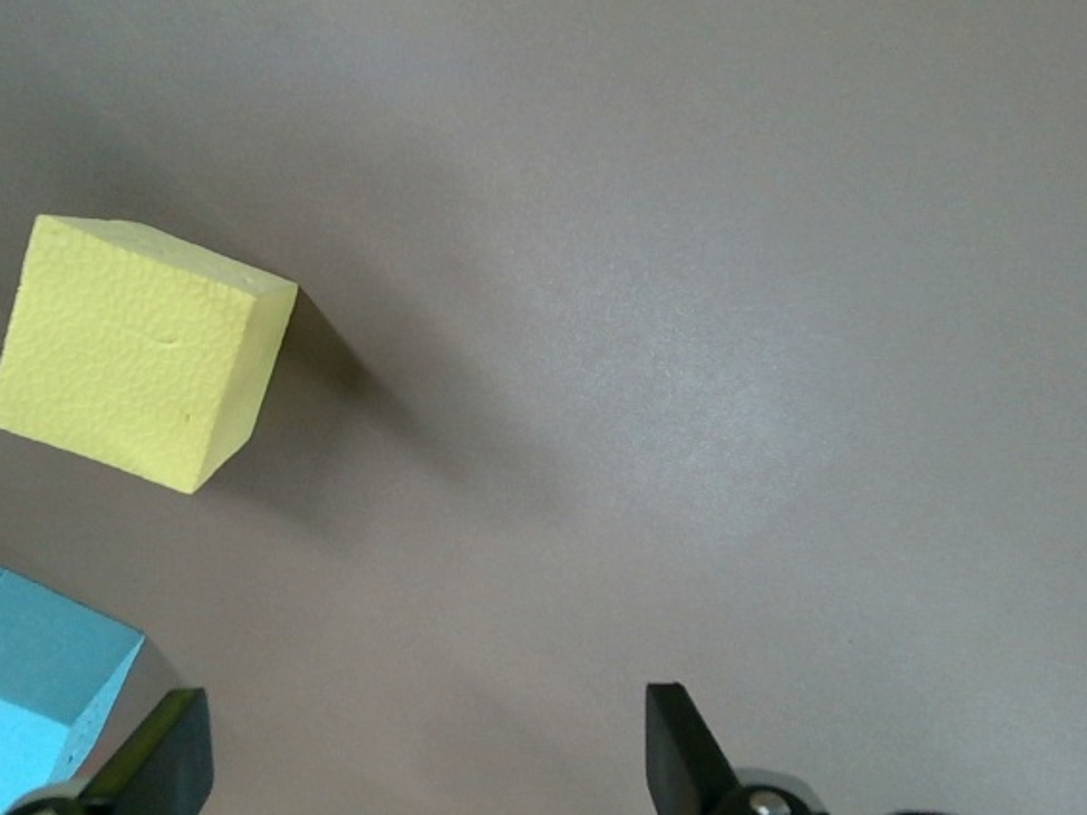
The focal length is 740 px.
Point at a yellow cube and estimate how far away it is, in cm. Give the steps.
Location: (142, 340)
Endpoints: (14, 306), (264, 394)
Span in the image = √((264 − 14)² + (394 − 306)²) = 265 px
True span ≈ 7.6 cm
Distance = focal length × true span ÷ span in the image = 740 × 7.6 ÷ 265 = 21.2 cm
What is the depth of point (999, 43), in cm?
24.1
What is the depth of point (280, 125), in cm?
24.3
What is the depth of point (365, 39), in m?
0.237
